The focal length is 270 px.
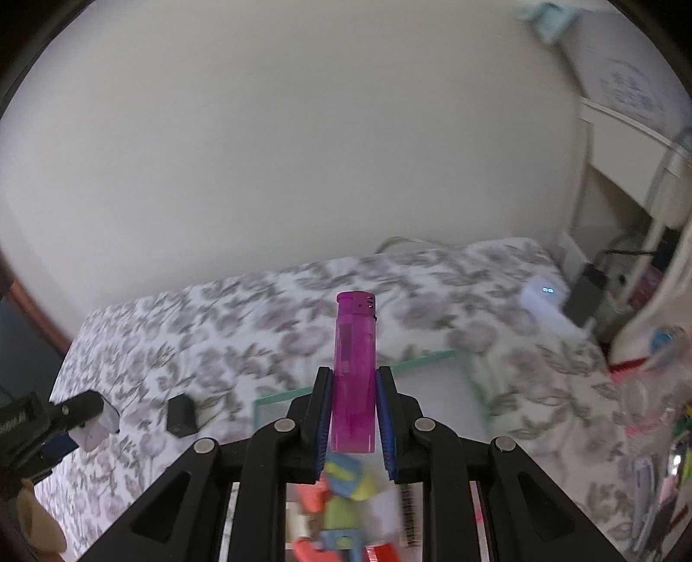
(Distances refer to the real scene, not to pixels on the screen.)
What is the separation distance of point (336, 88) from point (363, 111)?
2.03 inches

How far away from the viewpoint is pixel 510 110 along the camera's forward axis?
0.880ft

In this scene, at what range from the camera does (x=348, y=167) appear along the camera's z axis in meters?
0.36

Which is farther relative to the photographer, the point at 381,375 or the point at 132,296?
the point at 132,296

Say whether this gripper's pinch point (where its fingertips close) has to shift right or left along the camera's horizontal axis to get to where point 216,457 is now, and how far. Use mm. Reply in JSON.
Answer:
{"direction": "left", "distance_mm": 40}

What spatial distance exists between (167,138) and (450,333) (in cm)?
53.2

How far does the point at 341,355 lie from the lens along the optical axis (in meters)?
0.13

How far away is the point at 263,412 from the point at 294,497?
10.5 centimetres

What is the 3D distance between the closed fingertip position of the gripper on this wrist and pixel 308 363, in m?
0.21

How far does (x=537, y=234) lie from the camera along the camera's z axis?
417 mm

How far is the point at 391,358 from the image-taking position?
31.0cm

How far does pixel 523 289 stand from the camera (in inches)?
11.94

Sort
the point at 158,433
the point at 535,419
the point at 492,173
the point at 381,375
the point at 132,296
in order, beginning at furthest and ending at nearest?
the point at 132,296 > the point at 492,173 > the point at 158,433 > the point at 535,419 > the point at 381,375

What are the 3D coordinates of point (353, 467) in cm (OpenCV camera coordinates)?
(0.3, 15.2, 21.7)

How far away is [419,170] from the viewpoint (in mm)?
360

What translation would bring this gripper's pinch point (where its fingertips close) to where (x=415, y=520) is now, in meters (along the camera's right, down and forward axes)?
(0.059, 0.164, 0.053)

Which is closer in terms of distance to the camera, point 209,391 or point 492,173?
point 209,391

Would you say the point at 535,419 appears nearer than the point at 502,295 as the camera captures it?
Yes

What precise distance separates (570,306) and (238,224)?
52.2 cm

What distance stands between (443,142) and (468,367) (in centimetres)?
31.7

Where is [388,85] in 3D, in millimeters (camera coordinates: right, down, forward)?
(52, -300, 270)

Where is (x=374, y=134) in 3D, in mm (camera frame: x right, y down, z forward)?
(34, -244, 324)

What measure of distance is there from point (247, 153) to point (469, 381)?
429mm

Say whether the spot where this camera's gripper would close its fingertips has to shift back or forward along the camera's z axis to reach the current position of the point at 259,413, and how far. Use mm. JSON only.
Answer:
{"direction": "forward", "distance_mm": 143}

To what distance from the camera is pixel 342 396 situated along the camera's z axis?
0.12m

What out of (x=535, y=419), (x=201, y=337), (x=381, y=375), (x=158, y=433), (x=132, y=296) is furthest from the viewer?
(x=132, y=296)

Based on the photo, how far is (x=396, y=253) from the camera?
430 mm
